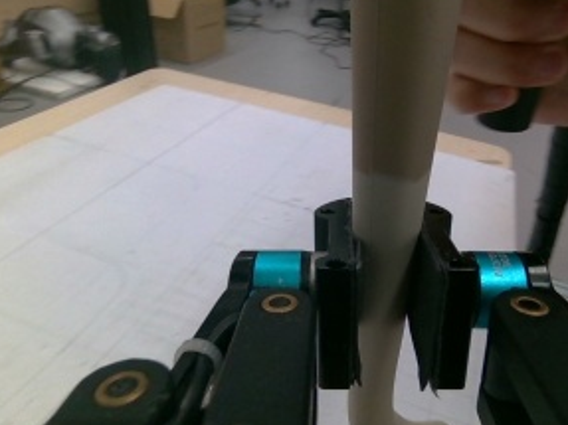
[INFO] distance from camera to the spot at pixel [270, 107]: 0.66 m
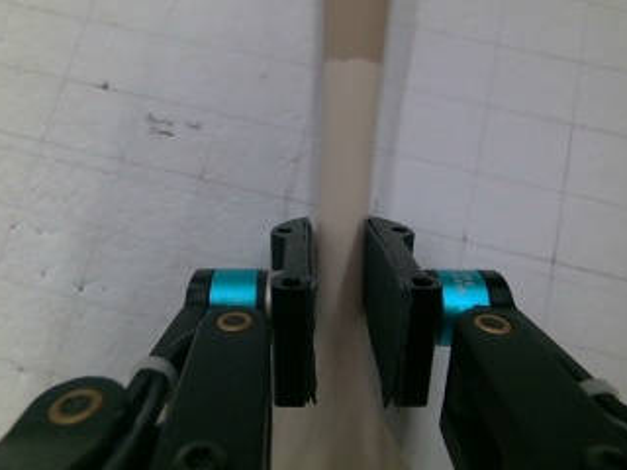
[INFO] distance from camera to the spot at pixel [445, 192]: 0.12 m
